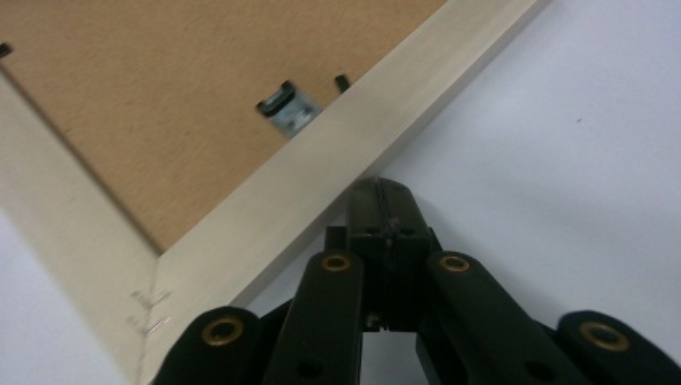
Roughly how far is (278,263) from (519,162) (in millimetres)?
91

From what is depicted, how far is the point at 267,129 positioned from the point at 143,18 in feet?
0.324

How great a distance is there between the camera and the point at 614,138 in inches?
4.94

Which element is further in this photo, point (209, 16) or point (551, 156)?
point (209, 16)

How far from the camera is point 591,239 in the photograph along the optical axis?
0.113 metres

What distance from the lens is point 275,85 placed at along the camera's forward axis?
0.504 ft

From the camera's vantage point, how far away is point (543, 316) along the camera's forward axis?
10.7cm

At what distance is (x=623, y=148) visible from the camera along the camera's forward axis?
0.124 metres

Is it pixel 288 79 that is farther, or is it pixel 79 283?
pixel 288 79

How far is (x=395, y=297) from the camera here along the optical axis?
0.258 ft

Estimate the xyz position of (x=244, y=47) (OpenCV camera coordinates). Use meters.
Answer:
(-0.045, -0.069, 0.165)

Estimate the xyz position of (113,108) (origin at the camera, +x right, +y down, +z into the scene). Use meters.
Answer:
(-0.101, -0.037, 0.154)

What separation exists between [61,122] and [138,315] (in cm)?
10.5

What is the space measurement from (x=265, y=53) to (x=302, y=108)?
42 mm

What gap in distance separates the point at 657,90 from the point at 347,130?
0.119 metres

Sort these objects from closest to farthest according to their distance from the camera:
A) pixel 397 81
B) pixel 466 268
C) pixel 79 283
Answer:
pixel 466 268 → pixel 79 283 → pixel 397 81

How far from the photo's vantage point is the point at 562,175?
122mm

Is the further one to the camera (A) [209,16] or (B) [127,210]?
(A) [209,16]

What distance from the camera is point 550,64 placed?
5.47 inches

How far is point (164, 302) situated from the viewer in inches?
4.14

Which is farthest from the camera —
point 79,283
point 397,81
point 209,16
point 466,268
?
point 209,16

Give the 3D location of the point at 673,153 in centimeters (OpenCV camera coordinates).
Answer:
(11.8, -1.4, 12.2)
